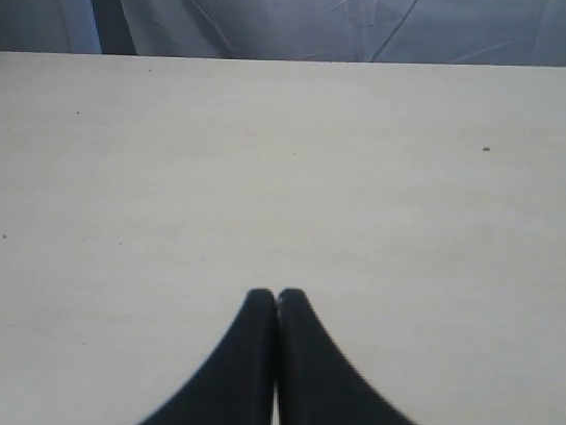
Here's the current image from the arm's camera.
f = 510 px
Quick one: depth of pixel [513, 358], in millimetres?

Looks like 312 millimetres.

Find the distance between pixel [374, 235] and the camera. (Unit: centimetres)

It's roughly 39.1 centimetres from the lens.

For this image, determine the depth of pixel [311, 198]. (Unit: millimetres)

I'd say 426 millimetres.

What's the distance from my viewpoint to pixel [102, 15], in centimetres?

Looks like 79.9 centimetres.

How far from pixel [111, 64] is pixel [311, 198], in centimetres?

My estimate is 36.1 centimetres.

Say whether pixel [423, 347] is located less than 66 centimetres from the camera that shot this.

Yes

